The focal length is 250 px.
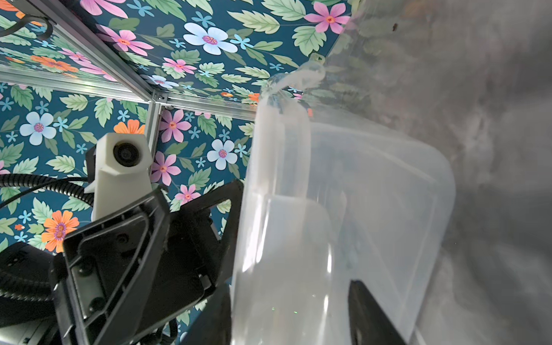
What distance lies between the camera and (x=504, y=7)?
0.083 meters

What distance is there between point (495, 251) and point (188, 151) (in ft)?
2.518

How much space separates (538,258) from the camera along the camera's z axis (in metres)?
0.070

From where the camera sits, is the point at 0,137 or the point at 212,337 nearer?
the point at 212,337

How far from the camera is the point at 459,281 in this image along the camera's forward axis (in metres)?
0.094

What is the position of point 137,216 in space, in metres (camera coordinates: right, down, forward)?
(-0.077, 0.022, 0.143)

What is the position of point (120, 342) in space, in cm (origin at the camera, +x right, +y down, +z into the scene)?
(-7.8, 7.9, 13.5)

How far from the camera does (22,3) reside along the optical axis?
1.030 feet

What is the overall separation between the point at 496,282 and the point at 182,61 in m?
0.549

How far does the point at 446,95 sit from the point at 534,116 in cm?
3.8

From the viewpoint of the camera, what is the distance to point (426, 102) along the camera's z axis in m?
0.119

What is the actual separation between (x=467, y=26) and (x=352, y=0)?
0.211m

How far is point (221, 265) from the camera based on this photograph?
7.04 inches

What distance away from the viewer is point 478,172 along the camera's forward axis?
89 millimetres

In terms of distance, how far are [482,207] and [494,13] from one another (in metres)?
0.066

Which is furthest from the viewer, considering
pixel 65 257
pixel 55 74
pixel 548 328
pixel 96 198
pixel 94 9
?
pixel 55 74

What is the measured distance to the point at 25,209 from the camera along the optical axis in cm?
70.1

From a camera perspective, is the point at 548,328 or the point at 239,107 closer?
the point at 548,328

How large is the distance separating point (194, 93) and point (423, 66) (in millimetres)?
671

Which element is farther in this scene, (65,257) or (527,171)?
(65,257)

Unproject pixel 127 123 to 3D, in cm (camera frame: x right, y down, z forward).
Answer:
(-43.3, -13.6, 73.3)

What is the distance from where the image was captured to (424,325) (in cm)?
10.9

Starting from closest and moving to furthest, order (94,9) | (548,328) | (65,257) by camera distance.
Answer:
(548,328)
(65,257)
(94,9)
